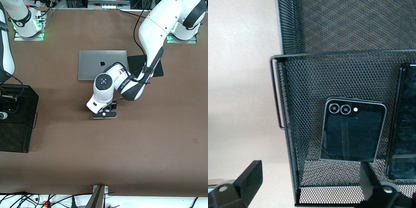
spatial distance the point at <340, 189> to the small squarish black phone located at <352, 130> (inches):
3.8
camera distance difference the point at <356, 21> vs the point at <255, 167> (inches):
5.7
further back: the point at <279, 57> or the point at <254, 46>:
point at <254, 46>
